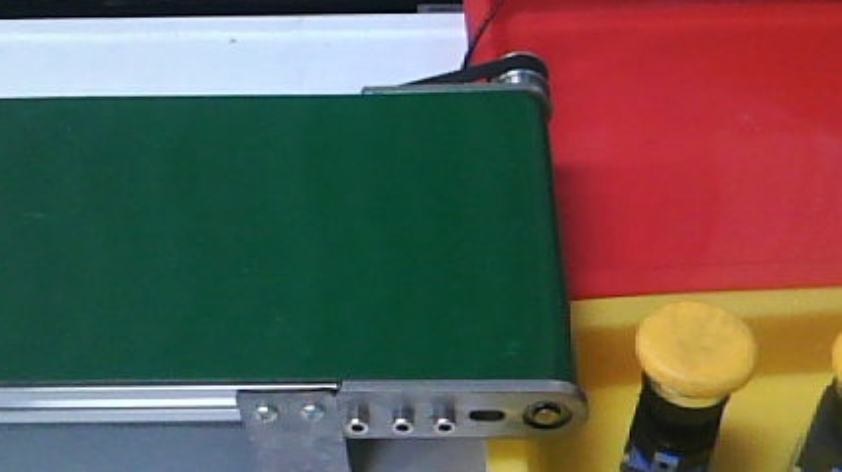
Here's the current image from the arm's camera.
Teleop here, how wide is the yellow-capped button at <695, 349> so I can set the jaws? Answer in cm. Roughly 3.6 centimetres.
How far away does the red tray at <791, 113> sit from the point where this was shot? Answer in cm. Approximately 49.5 centimetres.
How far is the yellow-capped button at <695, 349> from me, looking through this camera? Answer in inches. 12.1 inches from the camera.
